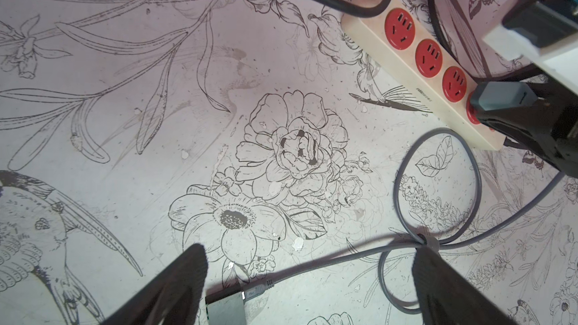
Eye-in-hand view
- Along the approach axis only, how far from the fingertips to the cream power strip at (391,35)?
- That'd be 171 millimeters.
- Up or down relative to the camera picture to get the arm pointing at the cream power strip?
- Move the hand up.
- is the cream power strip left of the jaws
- nope
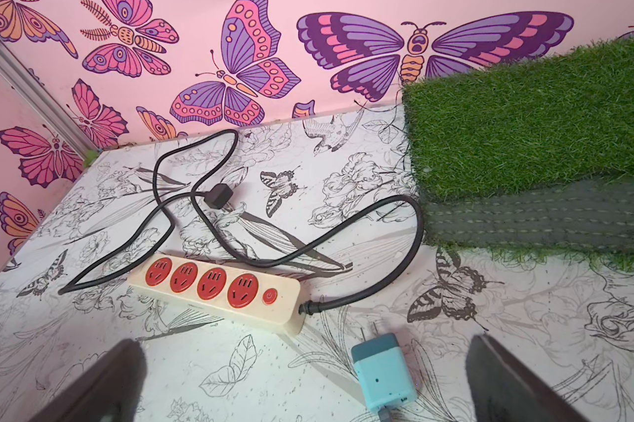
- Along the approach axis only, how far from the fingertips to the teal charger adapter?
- That'd be 116 millimeters.
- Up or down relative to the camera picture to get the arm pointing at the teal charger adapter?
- Move the hand down.
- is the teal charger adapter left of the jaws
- nope
